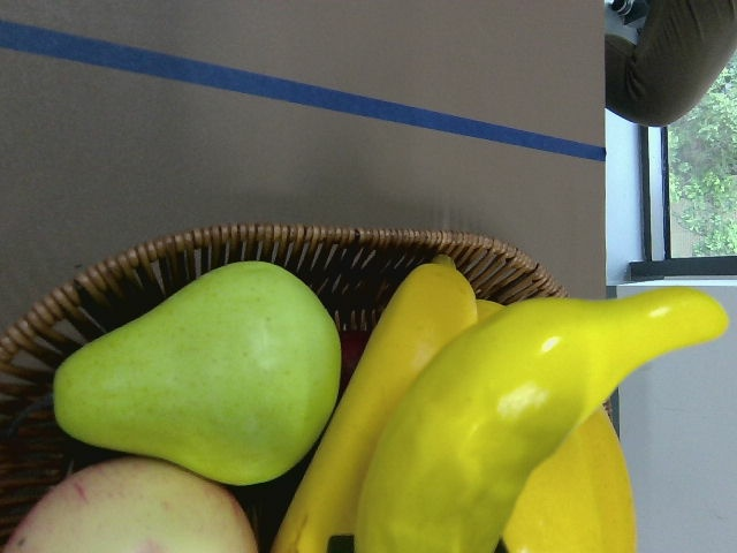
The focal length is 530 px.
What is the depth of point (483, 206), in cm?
32.0
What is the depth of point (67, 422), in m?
0.172
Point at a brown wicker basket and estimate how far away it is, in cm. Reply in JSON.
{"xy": [354, 267], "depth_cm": 23.6}
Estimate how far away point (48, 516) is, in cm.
16.4
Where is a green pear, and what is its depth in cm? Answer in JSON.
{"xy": [215, 385], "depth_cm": 17.4}
